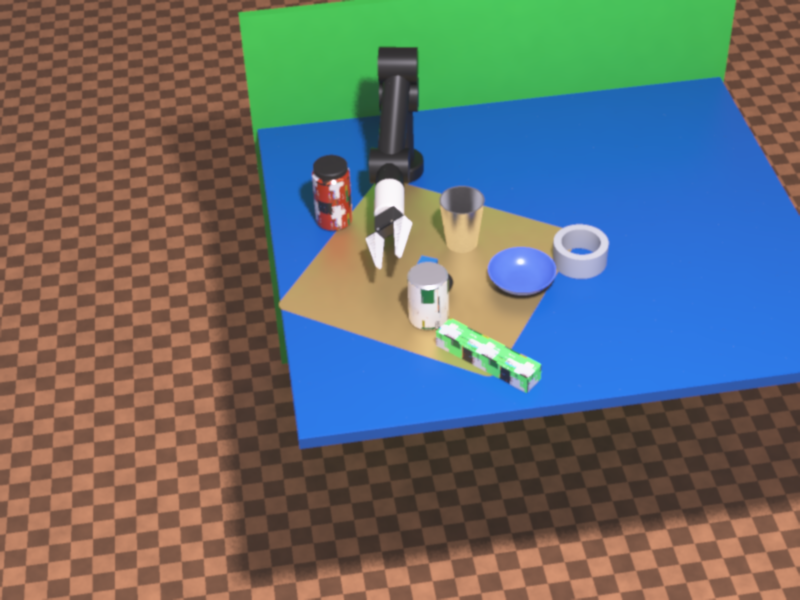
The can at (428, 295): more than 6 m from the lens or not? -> No.
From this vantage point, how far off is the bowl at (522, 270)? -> 2.72 m.
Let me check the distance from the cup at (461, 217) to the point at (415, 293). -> 0.22 m.
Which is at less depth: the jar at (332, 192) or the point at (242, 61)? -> The jar at (332, 192).
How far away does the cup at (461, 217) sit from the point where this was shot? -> 2.69 m.
